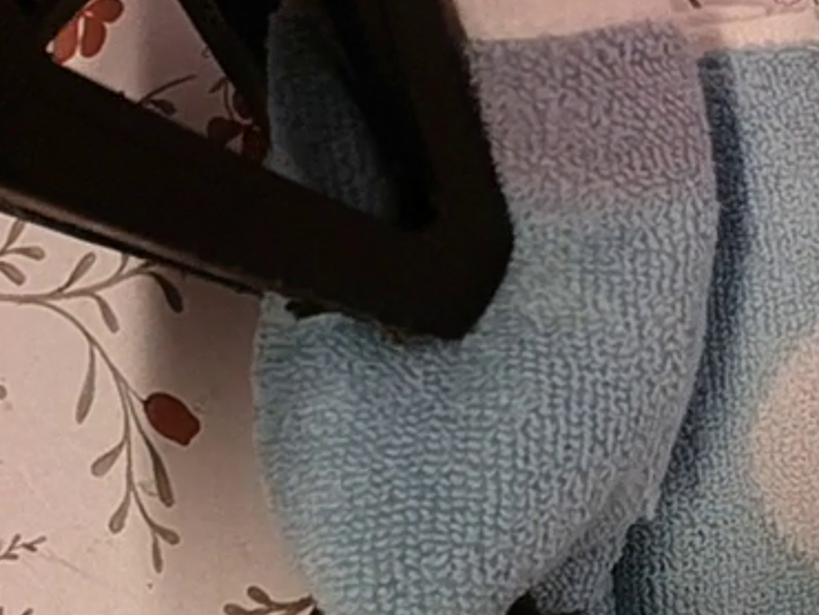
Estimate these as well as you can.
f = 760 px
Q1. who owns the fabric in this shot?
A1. Can't tell from a photo.

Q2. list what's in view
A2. Blue terry cloth fabric, a dark angular gripper-like part, and a pale surface with a leaf and red flower print.

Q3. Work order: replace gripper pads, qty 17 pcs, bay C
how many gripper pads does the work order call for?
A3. It calls for 17 pcs.

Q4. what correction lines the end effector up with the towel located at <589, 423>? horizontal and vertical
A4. Move 1.9 centimetres right and 3.0 centimetres up.

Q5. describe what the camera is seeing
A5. A dark gripper-like part is pressed against light blue terry cloth, with more blue terry fabric to the right and a pale floral-patterned surface underneath.

